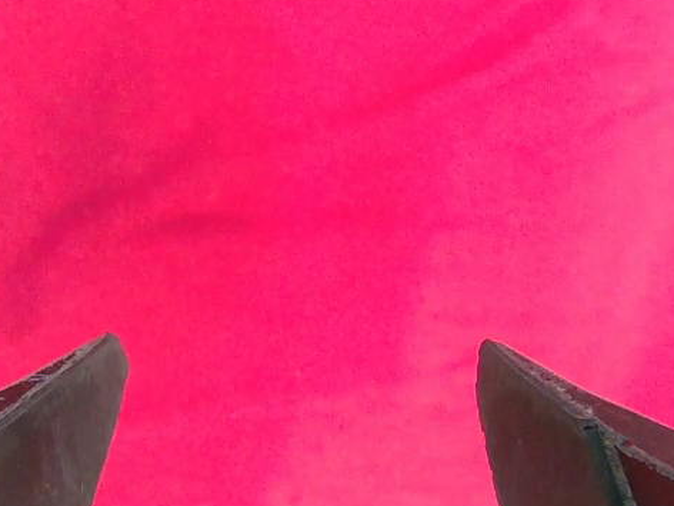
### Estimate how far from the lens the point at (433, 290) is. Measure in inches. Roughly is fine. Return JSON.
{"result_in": 10}

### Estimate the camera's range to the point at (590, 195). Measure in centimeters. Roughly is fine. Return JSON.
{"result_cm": 28}

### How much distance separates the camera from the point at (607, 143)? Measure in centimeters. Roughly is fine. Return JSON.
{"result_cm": 27}

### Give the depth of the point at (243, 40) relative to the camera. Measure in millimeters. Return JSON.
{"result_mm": 200}

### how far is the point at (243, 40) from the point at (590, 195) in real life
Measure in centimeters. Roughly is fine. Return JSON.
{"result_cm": 16}

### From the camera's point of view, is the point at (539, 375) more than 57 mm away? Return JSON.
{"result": true}

